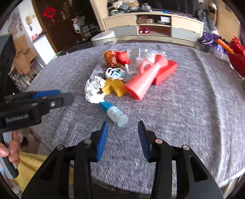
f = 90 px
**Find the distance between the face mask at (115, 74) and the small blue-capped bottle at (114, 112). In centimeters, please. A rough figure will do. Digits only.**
7

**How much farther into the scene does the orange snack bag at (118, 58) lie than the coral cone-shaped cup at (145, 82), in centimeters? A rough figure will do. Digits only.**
4

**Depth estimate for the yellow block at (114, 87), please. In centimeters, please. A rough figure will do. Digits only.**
17

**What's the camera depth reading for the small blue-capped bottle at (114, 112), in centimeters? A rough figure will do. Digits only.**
14

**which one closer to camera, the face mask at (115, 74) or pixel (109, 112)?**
pixel (109, 112)

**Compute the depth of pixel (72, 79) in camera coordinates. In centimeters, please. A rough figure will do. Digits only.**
25

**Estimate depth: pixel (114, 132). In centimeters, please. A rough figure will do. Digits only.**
14

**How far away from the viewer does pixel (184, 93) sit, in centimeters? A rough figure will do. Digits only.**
15

